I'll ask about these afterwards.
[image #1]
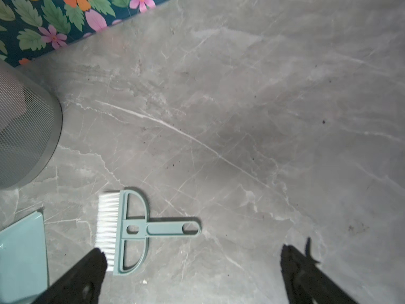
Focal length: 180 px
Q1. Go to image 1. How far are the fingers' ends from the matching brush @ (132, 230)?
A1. approx. 0.195 meters

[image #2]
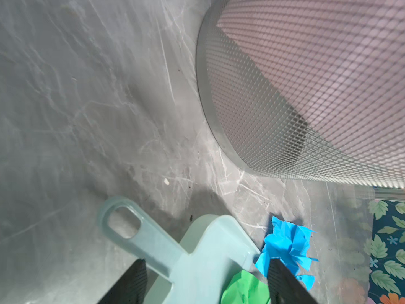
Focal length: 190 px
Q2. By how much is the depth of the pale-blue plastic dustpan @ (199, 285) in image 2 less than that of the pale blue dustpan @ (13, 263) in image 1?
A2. 0.132 meters

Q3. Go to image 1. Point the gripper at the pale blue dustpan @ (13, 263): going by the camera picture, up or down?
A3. down

